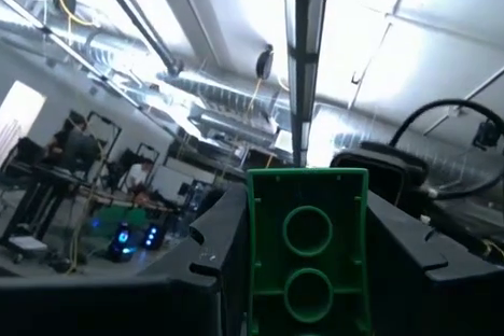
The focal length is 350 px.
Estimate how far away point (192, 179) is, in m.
5.174
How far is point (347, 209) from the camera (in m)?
0.092
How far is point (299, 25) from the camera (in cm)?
178.7
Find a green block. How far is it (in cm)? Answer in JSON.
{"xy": [308, 302], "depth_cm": 8.7}
